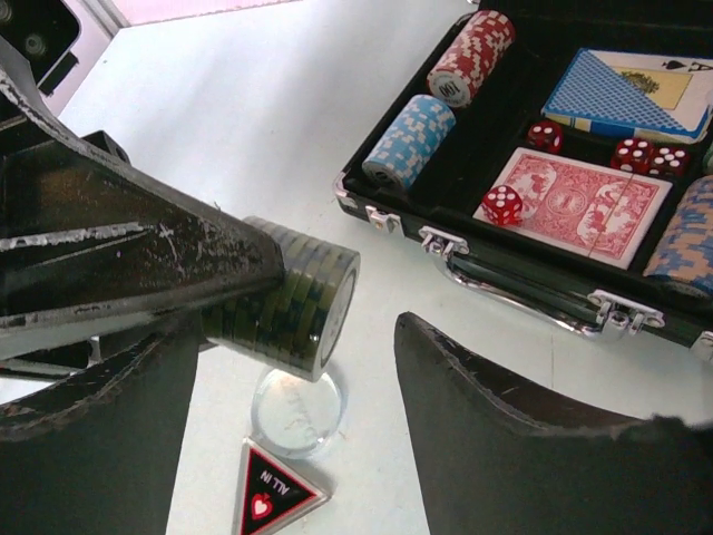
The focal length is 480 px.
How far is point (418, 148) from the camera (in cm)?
33.8
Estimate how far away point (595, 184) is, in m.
0.290
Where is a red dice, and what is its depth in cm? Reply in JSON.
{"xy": [631, 158], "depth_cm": 28.7}
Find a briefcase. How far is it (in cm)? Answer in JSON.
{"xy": [602, 298], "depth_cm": 24.7}
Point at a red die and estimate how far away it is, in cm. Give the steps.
Pixel: (502, 200)
Endpoints: (481, 205), (521, 205)
Apparent span = 521 - 481 = 40 px
Physical span ≈ 2.3 cm
Distance = focal length × physical span / apparent span = 480 × 2.3 / 40 = 27.6 cm
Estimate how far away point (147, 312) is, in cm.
11.9
